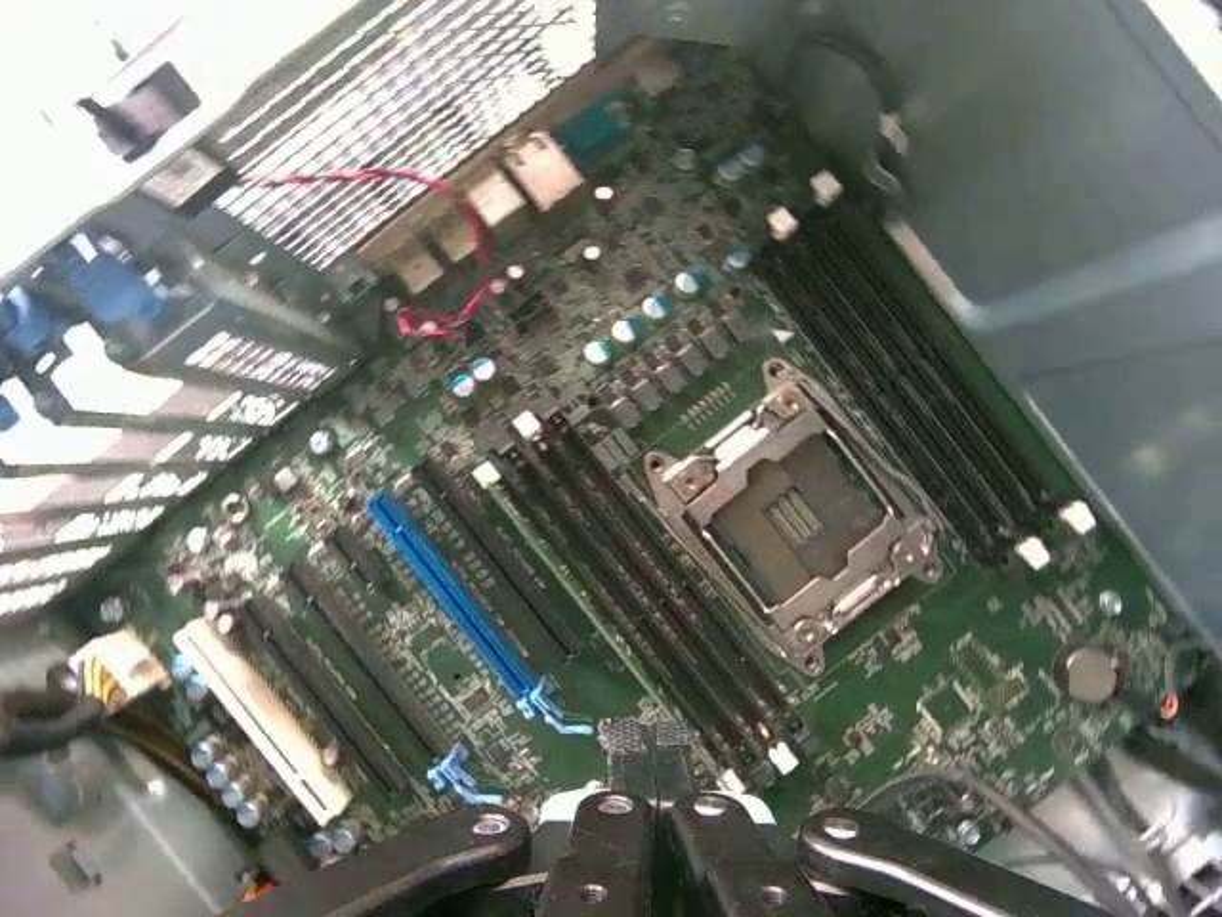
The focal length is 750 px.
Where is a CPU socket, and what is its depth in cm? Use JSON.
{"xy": [795, 514], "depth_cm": 27.9}
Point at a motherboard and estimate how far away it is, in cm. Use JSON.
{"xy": [711, 507], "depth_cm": 27.0}
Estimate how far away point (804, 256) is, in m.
0.276
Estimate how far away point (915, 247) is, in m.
0.274
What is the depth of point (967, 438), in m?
0.275
